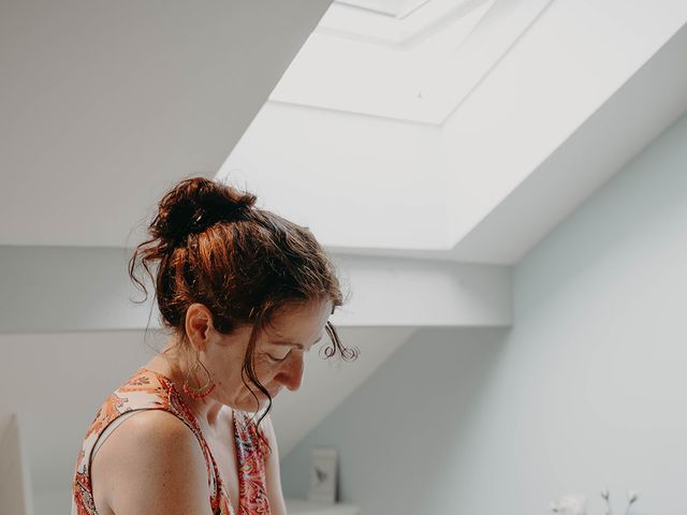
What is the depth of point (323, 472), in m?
3.654
